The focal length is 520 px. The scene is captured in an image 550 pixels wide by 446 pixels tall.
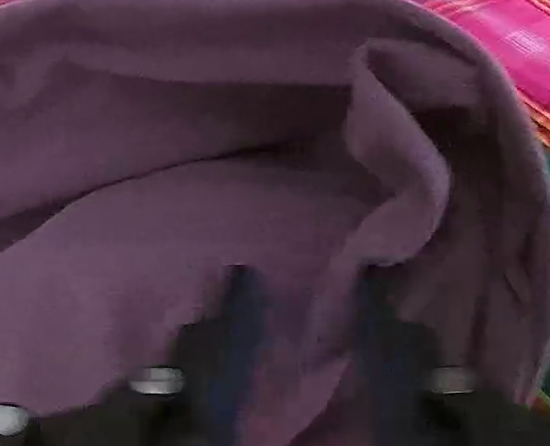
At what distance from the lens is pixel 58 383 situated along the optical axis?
13.7cm

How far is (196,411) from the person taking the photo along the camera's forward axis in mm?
78

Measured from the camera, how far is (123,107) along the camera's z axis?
14.6cm

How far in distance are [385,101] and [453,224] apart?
0.037 m

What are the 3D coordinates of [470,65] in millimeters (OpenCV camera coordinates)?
(45, -36, 111)

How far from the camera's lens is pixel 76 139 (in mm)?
150

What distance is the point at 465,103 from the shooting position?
0.378 ft

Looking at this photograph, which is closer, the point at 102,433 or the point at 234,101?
the point at 102,433

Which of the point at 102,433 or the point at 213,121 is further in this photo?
the point at 213,121

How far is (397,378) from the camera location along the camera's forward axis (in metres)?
0.083

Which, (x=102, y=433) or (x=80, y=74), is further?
(x=80, y=74)

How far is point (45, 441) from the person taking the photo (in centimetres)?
7.3

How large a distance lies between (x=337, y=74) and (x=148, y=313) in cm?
8.3

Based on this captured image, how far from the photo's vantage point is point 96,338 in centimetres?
14.1

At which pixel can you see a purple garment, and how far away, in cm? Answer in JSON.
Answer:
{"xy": [77, 174], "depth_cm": 15.6}

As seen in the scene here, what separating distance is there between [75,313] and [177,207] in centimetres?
4.4

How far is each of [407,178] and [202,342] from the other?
59 mm

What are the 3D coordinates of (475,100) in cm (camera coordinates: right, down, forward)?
(4.7, -2.8, 11.4)
